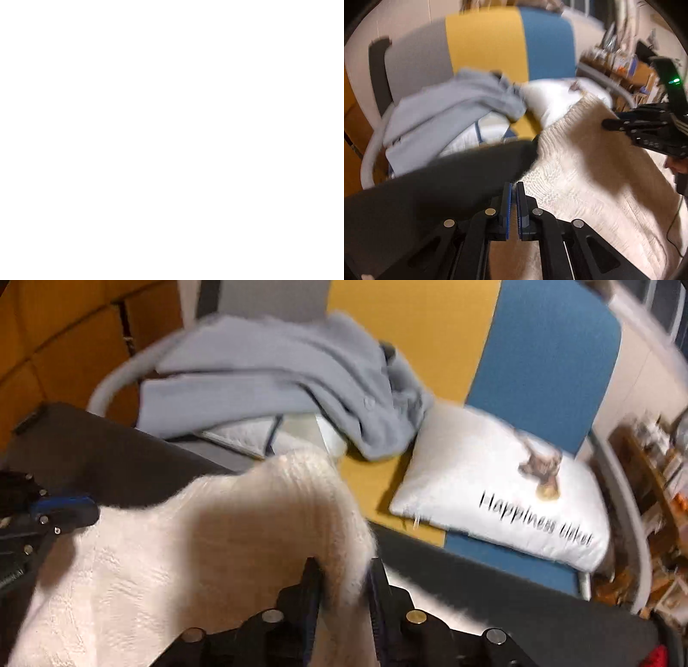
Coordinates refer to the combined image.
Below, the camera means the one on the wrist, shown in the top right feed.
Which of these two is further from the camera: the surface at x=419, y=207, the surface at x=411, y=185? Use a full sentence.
Given the surface at x=419, y=207 and the surface at x=411, y=185, the farther one from the lens is the surface at x=411, y=185.

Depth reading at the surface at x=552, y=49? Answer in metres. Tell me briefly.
The depth of the surface at x=552, y=49 is 0.563 m.

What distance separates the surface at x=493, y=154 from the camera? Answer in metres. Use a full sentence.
Relative to the camera, the surface at x=493, y=154 sits at a depth of 0.221 m.

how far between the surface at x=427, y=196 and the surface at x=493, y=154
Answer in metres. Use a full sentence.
As the crow flies, the surface at x=427, y=196 to the surface at x=493, y=154 is 0.135 m.

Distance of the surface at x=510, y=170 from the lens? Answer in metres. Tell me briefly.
The depth of the surface at x=510, y=170 is 0.201 m.

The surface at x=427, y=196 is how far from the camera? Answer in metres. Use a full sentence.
The distance between the lens and the surface at x=427, y=196 is 0.173 m.

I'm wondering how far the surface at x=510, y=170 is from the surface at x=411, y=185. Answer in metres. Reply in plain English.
Straight-line distance, the surface at x=411, y=185 to the surface at x=510, y=170: 0.184 m.

